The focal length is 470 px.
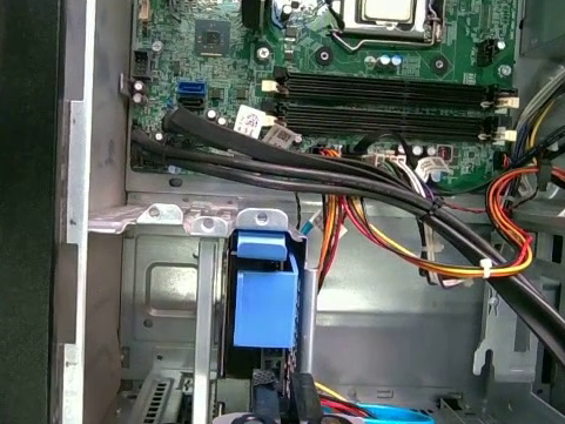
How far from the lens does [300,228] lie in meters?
0.259

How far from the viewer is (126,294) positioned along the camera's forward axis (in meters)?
0.306

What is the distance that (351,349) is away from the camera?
0.329 meters

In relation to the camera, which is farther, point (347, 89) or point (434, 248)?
point (347, 89)

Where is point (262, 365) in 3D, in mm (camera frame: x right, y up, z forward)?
(-7, -55, 166)

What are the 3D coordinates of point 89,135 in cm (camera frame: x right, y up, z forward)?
(-6.0, 2.4, 14.1)

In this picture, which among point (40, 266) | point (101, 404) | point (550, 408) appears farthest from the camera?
point (550, 408)

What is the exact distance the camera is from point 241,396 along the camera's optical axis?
16.6 centimetres

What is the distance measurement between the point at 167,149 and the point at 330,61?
12.4 cm

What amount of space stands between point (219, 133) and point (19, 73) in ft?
0.349

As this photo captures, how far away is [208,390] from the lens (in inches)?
6.43

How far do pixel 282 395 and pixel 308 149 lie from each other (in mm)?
165

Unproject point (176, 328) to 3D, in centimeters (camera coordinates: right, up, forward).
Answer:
(-7.2, -7.9, 31.2)

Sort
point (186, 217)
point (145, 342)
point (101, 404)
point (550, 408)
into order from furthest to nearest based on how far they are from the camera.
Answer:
point (145, 342) > point (550, 408) > point (101, 404) > point (186, 217)

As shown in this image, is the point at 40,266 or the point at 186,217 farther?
the point at 186,217

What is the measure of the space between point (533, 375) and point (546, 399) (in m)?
0.055

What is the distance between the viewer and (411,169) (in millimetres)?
292

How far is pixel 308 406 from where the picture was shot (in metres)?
0.127

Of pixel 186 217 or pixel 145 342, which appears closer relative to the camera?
pixel 186 217

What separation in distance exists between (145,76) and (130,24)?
0.036m

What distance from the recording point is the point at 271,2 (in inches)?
11.07

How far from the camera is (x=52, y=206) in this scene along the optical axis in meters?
0.135

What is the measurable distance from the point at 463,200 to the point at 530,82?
0.308 feet
